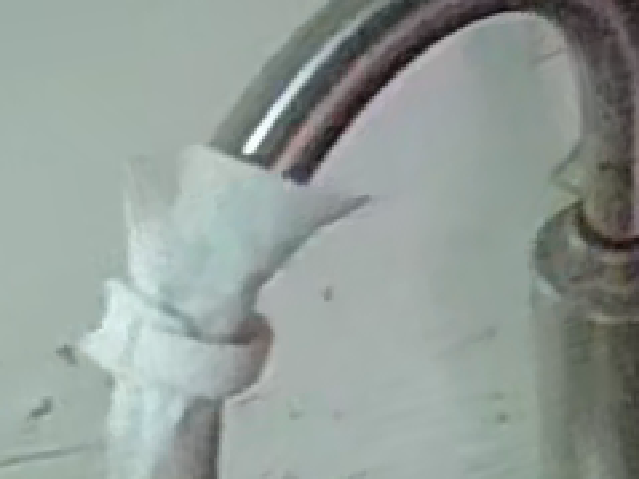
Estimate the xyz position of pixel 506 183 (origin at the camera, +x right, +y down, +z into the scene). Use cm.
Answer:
(6.0, -1.8, 52.5)

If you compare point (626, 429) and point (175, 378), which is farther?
point (626, 429)

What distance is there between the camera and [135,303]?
33.4cm

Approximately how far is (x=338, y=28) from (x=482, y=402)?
10.10 inches

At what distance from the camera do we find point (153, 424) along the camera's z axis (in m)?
0.340

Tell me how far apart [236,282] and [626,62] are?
0.462 feet

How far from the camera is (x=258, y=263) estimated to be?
1.097 ft

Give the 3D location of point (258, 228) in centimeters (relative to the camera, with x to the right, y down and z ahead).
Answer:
(-1.2, -0.2, 33.3)

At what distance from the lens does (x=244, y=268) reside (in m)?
0.334

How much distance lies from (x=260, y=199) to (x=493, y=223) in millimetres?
216

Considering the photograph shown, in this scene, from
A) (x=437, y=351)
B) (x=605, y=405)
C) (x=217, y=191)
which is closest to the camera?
(x=217, y=191)

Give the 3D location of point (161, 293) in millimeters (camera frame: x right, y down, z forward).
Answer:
(-32, 11, 333)

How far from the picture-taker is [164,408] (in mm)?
338

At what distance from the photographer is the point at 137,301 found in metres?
0.333

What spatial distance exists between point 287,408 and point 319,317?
1.46 inches

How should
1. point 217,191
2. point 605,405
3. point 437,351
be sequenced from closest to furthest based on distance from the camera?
point 217,191
point 605,405
point 437,351

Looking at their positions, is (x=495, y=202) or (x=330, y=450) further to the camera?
(x=330, y=450)

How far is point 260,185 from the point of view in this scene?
1.082 feet

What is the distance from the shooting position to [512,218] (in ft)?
1.749

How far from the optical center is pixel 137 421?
341 millimetres

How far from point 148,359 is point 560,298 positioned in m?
0.185

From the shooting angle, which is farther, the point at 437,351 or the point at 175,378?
the point at 437,351

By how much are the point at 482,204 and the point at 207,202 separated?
0.215 meters
